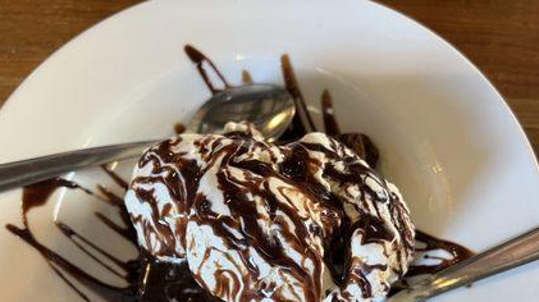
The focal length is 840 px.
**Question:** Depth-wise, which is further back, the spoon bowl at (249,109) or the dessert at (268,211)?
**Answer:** The more distant is the spoon bowl.

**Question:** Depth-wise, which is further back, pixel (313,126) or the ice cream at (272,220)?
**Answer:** The more distant is pixel (313,126).

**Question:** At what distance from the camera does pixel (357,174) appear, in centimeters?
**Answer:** Roughly 34.0 centimeters from the viewpoint.

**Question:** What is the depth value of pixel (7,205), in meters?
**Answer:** About 0.358 meters from the camera.

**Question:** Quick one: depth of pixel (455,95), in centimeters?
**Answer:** Estimated at 35.8 centimeters.

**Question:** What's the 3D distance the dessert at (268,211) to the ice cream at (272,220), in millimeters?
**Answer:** Approximately 4 millimeters.

